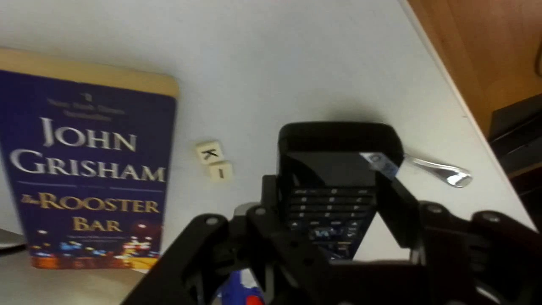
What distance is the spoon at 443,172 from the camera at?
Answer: Around 323 mm
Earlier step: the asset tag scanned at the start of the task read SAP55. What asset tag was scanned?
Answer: SAP55
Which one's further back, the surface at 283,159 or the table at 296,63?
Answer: The table at 296,63
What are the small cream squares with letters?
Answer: They are letter tiles.
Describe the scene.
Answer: A white table holds a dark blue John Grisham paperback, two small letter tiles, a black device with rows of buttons and a shiny metal utensil. The black gripper reaches in from the bottom, in front of the device. A brown wooden surface shows at the top right.
